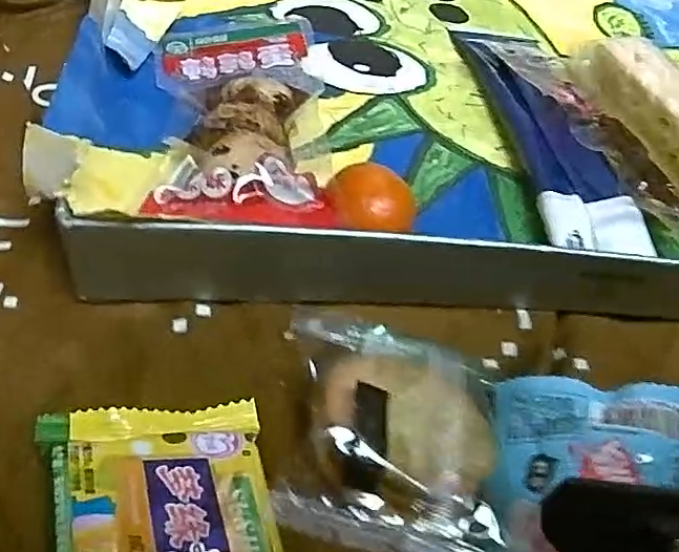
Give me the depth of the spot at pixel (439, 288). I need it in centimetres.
That's 23.8 cm.
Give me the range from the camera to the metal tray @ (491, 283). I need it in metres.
Roughly 0.239 m from the viewpoint.
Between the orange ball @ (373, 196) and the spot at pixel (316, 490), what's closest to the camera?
The spot at pixel (316, 490) is in front.
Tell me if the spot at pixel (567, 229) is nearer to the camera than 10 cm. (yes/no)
no
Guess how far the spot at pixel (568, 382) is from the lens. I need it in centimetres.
That's 21.1 cm.
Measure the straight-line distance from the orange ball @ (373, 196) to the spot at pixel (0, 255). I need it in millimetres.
I get 118 mm.
